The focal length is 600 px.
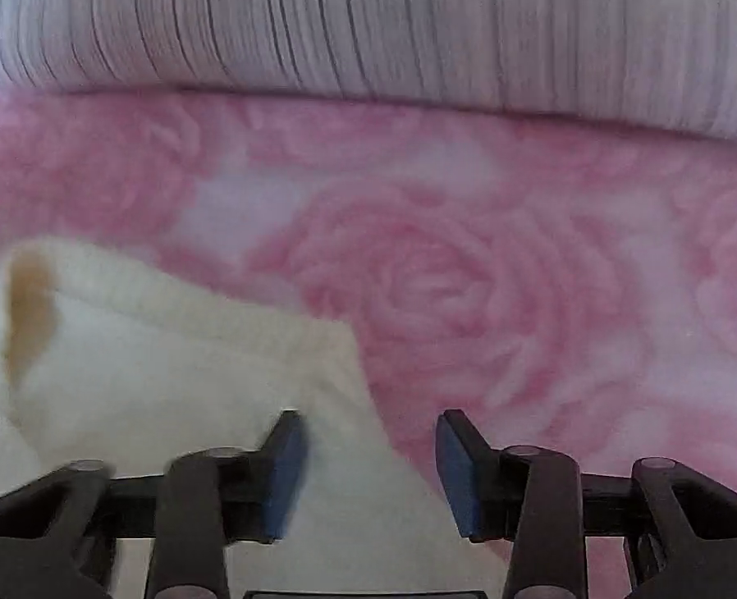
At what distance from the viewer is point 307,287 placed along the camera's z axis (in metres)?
0.194

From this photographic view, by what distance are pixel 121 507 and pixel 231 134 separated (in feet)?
0.613

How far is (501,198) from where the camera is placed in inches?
8.15

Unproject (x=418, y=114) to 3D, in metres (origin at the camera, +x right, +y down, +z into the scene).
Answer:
(0.020, -0.073, 0.237)

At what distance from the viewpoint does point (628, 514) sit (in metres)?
0.086

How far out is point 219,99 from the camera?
0.258 metres

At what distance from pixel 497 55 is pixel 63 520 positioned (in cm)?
22.2

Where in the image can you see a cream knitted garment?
(135, 367)

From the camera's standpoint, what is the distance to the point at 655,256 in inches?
7.34

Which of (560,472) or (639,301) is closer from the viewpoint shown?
(560,472)

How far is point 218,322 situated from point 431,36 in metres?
0.143

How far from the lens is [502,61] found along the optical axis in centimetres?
23.0

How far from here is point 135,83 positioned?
273 mm

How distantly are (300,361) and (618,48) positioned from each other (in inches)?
6.81

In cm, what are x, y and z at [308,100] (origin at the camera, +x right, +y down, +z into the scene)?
(-2.5, -8.3, 24.9)

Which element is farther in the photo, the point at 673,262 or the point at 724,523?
the point at 673,262

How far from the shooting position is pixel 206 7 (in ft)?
0.817

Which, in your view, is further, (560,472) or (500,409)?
(500,409)
